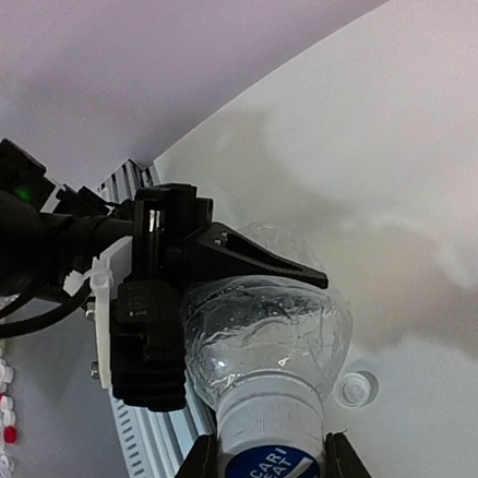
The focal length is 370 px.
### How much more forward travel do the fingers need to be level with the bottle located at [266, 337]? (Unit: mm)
About 40 millimeters, forward only.

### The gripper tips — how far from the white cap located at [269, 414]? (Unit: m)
I'd put it at 0.017 meters.

